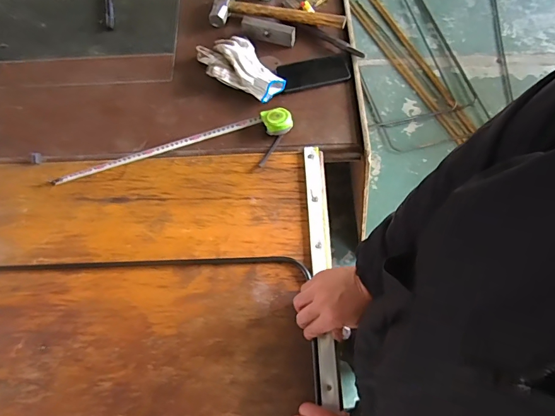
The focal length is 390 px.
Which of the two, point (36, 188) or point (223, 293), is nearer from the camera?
point (223, 293)

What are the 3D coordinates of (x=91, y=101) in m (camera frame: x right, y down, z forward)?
(-0.410, -0.236, 0.850)

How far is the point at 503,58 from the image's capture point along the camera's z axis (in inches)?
70.56

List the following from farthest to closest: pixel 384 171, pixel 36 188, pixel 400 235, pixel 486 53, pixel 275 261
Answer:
1. pixel 486 53
2. pixel 384 171
3. pixel 36 188
4. pixel 275 261
5. pixel 400 235

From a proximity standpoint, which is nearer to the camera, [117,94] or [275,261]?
[275,261]

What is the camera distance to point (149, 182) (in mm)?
769

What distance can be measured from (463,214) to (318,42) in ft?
2.368

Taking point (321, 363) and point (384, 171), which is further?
point (384, 171)

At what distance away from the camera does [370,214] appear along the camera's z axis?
1.495 m

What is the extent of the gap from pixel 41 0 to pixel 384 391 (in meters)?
1.184

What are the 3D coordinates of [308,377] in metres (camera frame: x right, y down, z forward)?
(0.051, 0.278, 0.633)

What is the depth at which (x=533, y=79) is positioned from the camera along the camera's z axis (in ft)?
5.843

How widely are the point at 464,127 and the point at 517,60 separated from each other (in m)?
0.496

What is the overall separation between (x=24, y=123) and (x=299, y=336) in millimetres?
734

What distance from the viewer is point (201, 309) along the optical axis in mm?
674

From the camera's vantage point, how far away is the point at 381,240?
0.538m

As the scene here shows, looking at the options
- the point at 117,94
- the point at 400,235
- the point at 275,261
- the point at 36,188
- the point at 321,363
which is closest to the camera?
the point at 400,235

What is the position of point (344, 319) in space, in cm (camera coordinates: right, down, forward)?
(9.8, 16.5, 56.8)

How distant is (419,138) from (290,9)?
3.146ft

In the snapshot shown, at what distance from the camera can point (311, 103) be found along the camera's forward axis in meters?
0.825

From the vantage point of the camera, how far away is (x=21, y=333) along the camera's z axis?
668 millimetres

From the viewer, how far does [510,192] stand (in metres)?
0.243

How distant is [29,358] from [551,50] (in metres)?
2.334
